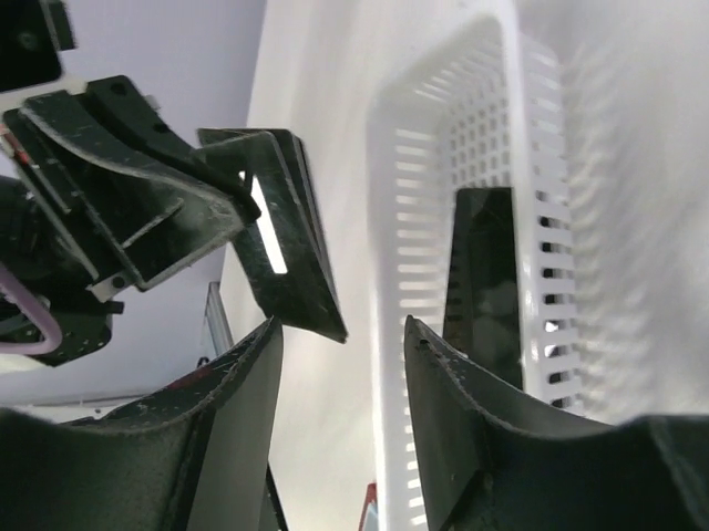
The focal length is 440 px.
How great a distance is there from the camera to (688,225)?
0.14 meters

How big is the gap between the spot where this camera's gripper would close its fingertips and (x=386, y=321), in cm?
8.6

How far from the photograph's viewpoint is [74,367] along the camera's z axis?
0.83m

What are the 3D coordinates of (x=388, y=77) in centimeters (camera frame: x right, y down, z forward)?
(1.8, -10.1, 22.8)

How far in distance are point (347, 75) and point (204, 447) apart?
0.35m

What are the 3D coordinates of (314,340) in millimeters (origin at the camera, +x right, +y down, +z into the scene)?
(-38, 66, 407)

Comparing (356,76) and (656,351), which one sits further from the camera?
(356,76)

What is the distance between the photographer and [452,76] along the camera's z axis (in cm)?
21.5

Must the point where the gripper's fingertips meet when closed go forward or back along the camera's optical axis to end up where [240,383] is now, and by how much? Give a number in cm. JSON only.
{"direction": "back", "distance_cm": 5.9}

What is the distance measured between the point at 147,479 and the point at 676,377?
16.1cm

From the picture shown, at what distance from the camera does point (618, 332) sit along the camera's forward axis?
0.524 ft

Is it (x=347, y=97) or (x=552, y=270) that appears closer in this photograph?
(x=552, y=270)

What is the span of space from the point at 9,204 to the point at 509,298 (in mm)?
280

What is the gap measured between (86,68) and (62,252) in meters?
0.43

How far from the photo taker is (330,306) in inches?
6.58

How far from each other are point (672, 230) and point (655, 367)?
0.156ft

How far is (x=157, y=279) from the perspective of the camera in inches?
8.14

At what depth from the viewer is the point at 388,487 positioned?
0.22 m

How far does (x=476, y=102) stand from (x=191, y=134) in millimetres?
560

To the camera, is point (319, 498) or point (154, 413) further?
point (319, 498)

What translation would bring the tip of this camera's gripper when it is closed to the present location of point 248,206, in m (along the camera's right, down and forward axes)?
(-0.037, -0.045, 0.020)

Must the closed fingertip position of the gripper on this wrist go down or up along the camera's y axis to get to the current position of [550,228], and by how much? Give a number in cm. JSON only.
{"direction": "up", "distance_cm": 3.5}

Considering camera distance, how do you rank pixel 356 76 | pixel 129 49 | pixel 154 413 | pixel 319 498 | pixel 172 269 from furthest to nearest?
pixel 129 49, pixel 319 498, pixel 356 76, pixel 172 269, pixel 154 413

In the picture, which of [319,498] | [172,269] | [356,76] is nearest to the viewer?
[172,269]

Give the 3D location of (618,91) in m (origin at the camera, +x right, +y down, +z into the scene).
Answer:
(0.099, -0.067, 0.161)

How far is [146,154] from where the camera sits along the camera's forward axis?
0.20 m

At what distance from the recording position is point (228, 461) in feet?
0.27
